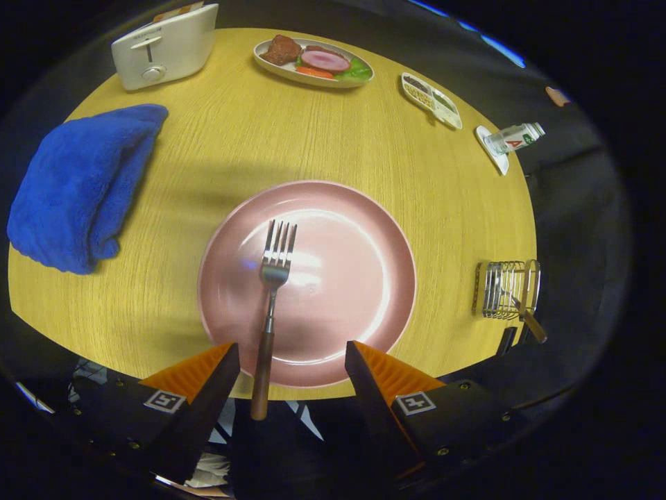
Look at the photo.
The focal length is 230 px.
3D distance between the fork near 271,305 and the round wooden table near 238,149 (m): 0.187
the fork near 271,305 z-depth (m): 0.183
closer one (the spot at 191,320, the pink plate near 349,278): spot at 191,320
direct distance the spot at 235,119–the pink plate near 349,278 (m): 0.247
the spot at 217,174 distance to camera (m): 0.194
